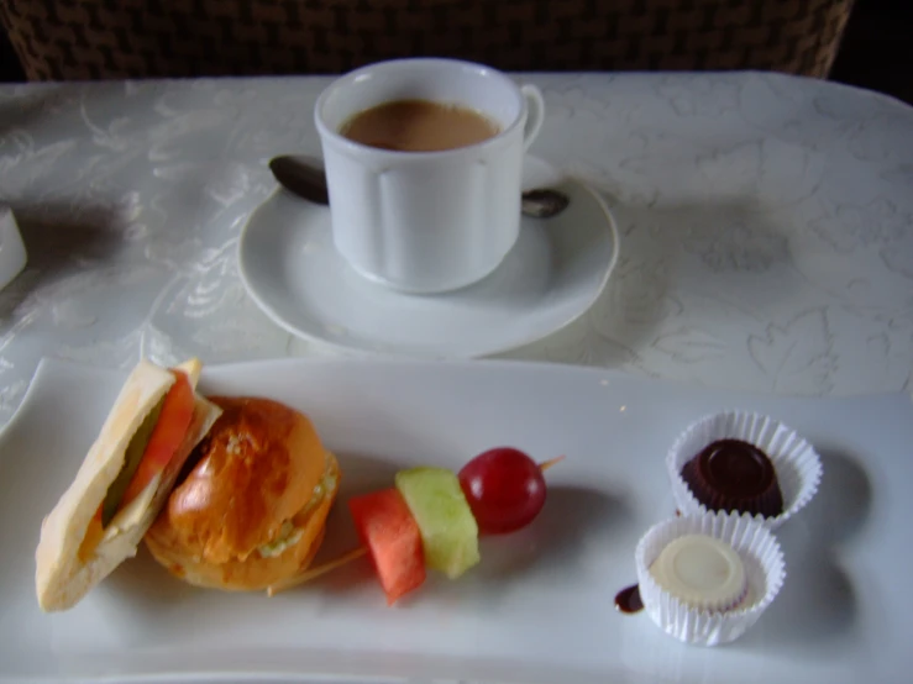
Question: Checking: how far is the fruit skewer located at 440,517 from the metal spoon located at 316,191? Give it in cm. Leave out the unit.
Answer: 18.8

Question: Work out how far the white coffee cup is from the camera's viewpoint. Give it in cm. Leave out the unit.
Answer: 46.9

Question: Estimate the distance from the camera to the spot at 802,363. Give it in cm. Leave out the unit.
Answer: 47.8

